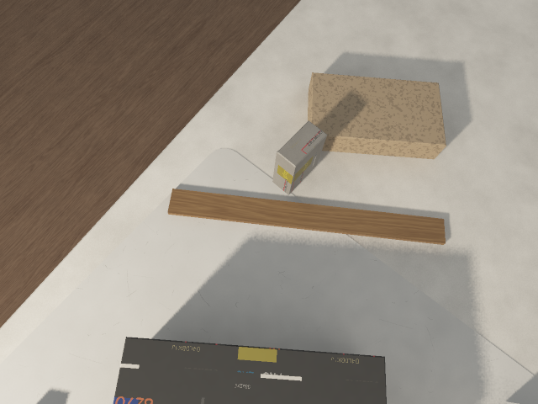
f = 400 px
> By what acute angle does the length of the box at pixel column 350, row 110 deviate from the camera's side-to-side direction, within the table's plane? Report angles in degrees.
approximately 3 degrees
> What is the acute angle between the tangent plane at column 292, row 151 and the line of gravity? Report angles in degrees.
approximately 90 degrees
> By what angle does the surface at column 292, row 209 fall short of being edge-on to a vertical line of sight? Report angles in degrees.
approximately 90 degrees
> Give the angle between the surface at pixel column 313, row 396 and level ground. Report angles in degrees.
approximately 0 degrees
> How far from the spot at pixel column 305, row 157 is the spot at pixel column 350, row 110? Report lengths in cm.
approximately 8 cm
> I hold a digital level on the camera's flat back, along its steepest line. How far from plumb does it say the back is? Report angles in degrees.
approximately 68 degrees
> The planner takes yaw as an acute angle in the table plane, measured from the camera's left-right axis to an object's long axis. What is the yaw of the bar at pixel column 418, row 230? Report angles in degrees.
approximately 6 degrees
